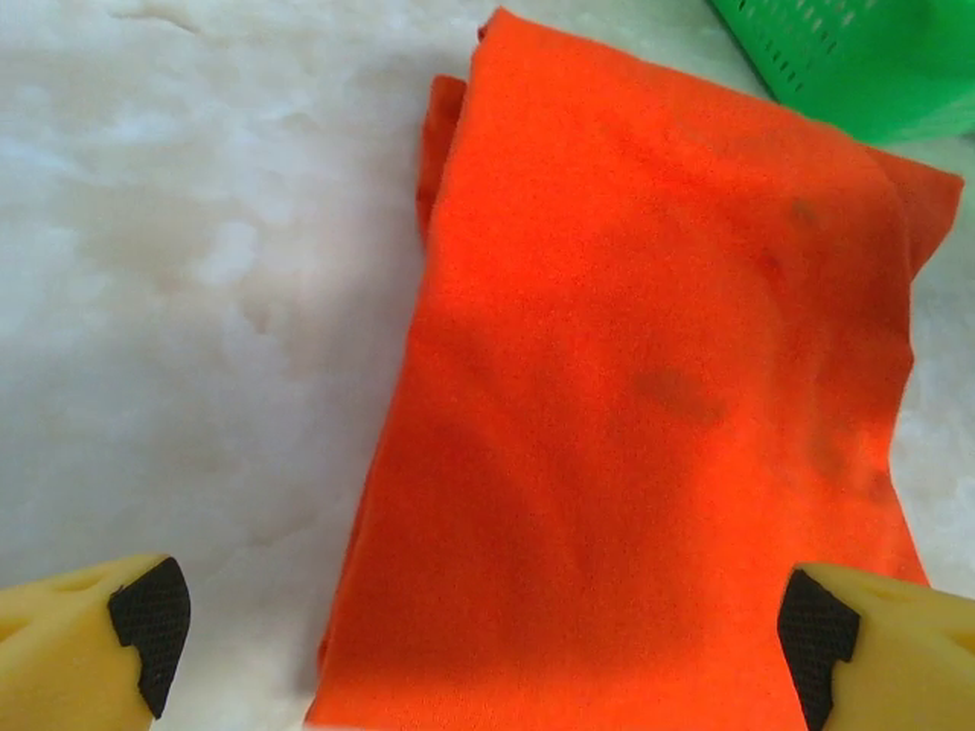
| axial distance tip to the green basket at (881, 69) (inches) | 9.0 |
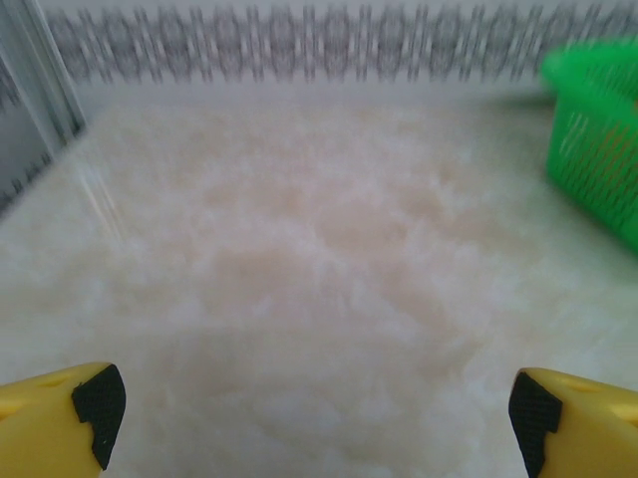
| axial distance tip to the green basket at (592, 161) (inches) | 8.6 |
